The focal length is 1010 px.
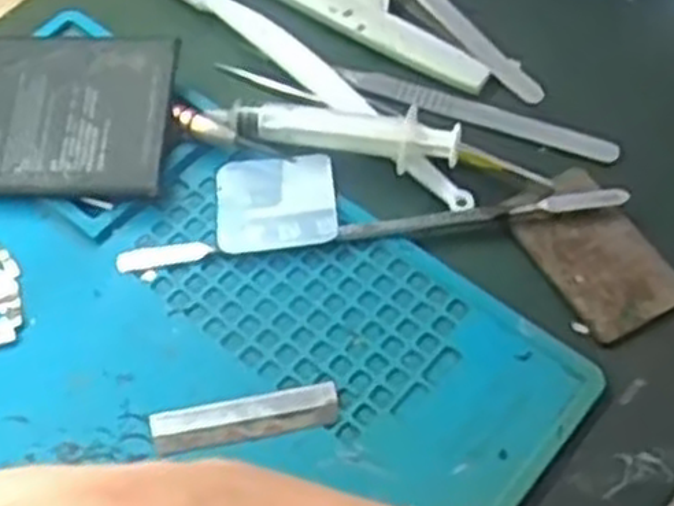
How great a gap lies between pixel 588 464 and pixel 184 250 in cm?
14.5

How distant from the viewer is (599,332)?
33.0 cm

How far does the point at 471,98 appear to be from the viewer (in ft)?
1.257

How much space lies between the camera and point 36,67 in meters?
0.360

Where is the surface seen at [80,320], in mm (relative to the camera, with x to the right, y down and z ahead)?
(-85, 22, 329)

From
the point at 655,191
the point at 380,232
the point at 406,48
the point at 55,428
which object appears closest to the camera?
the point at 55,428

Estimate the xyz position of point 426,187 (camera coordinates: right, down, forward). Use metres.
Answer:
(0.031, -0.023, 0.356)

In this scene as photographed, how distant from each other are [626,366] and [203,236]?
0.145 metres

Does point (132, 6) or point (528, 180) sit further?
point (132, 6)

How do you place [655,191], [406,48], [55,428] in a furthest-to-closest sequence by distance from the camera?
1. [655,191]
2. [406,48]
3. [55,428]

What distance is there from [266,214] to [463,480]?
0.112m

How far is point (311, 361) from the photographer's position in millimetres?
323

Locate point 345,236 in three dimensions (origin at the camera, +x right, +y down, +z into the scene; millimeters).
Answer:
(3, -6, 343)

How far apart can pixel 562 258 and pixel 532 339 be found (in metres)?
0.035

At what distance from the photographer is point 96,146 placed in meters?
0.347

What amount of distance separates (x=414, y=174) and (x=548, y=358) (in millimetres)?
80

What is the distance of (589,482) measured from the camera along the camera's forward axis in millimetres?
307

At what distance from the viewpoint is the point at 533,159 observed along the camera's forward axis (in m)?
0.373

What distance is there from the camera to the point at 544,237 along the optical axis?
0.349 metres

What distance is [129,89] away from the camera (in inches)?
13.94

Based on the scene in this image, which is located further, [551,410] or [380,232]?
[380,232]

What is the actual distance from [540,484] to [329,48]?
0.600 ft

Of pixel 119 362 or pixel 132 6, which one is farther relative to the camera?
pixel 132 6
